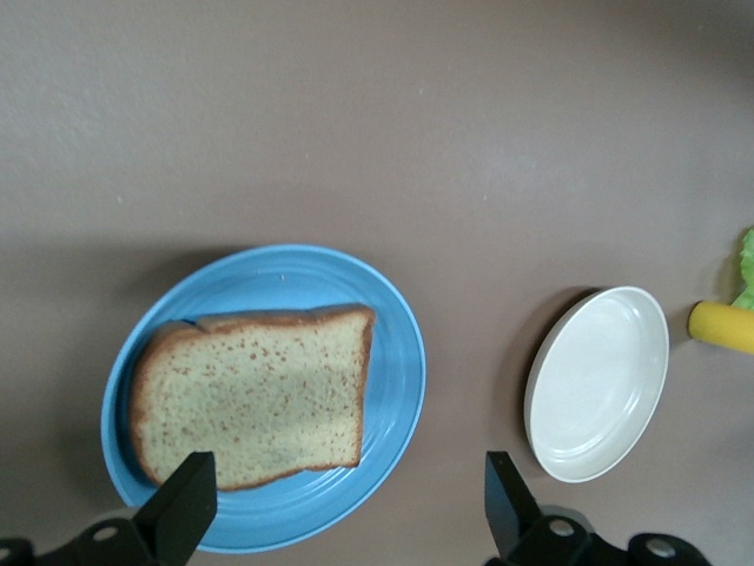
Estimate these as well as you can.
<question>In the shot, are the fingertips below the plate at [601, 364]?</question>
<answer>yes</answer>
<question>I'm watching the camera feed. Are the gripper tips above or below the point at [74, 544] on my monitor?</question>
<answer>above</answer>
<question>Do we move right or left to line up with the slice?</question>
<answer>left</answer>
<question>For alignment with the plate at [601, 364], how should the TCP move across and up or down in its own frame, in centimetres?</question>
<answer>right 23.3 cm, down 4.1 cm</answer>
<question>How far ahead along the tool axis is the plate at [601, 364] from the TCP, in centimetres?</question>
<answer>roughly 29.5 cm</answer>
